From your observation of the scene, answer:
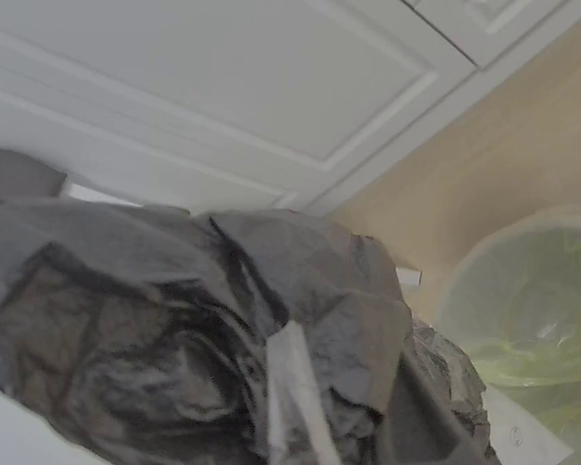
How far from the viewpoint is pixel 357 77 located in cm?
49.3

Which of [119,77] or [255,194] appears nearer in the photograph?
[119,77]

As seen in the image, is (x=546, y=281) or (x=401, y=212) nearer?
(x=546, y=281)

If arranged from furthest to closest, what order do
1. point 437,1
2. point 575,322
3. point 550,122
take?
point 550,122 → point 437,1 → point 575,322

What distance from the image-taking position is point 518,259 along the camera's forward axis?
0.275 metres

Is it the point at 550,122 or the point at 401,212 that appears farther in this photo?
the point at 401,212

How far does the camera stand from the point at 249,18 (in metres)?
0.396

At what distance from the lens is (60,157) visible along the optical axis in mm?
624

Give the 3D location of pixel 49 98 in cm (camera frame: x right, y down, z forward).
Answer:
(-40.0, -19.3, 49.3)

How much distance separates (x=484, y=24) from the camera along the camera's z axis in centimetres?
40.1

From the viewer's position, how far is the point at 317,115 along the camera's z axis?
564mm

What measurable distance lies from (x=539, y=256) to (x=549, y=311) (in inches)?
2.74

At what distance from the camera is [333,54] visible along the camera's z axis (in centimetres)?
45.3

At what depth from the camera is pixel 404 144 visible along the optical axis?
655mm

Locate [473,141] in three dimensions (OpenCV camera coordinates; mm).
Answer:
(328, -153, 564)

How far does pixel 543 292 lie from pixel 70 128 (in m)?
0.718

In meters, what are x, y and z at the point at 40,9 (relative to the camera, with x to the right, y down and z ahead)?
(-0.343, -0.264, 0.354)

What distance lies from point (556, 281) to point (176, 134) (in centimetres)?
58.4

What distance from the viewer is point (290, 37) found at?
0.424 meters

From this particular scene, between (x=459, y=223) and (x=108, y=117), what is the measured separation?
0.622 m

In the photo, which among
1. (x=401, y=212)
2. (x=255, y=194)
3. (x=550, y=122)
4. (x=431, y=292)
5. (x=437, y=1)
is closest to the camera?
(x=437, y=1)

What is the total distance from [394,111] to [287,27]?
0.250m

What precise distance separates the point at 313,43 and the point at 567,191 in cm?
42.7
